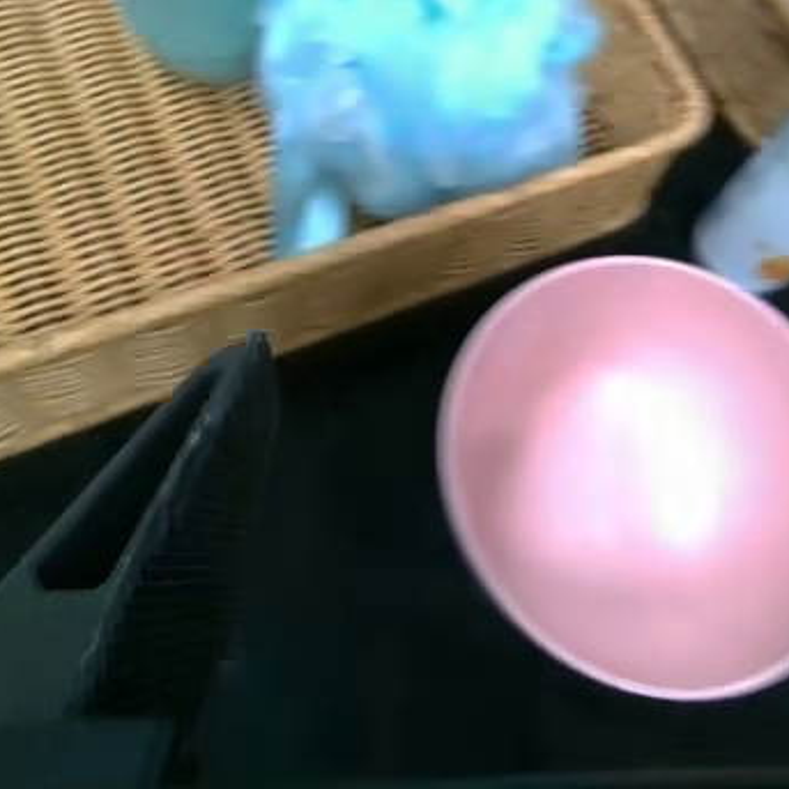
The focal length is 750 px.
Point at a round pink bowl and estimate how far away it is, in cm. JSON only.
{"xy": [659, 504], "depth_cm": 30.1}
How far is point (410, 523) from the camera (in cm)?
28.7
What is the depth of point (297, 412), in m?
0.293
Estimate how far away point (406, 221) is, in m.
0.261
